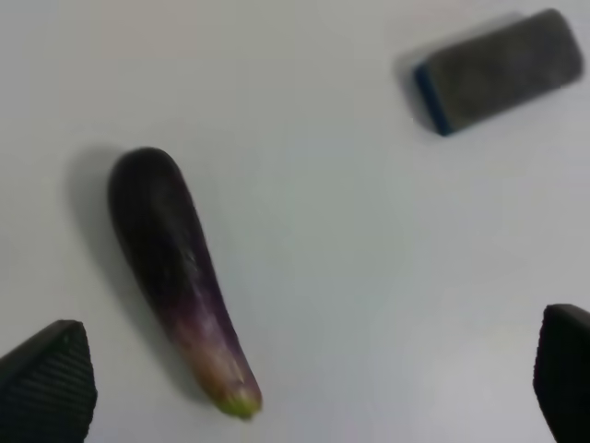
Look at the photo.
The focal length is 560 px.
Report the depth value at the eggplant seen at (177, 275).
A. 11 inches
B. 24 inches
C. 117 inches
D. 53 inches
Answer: A.
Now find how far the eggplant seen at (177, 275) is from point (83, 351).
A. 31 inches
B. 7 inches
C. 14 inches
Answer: B.
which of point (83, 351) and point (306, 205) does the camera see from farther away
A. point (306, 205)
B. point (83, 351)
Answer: A.
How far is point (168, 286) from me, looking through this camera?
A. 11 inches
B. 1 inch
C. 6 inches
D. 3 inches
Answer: A.
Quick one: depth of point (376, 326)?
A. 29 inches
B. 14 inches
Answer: B.
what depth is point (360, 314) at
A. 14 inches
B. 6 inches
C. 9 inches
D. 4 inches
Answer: A.
